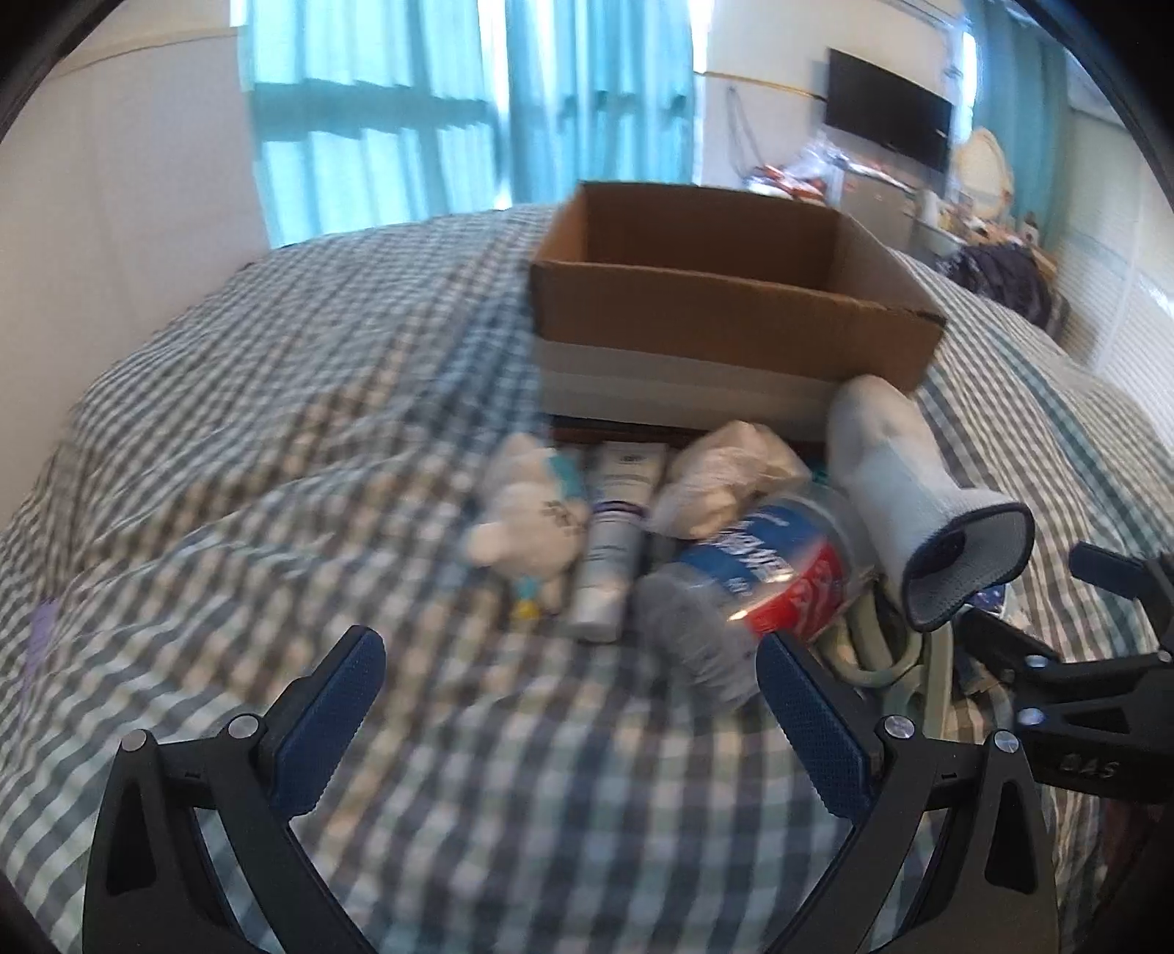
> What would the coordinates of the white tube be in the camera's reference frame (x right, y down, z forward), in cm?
(2.7, -1.0, 22.4)
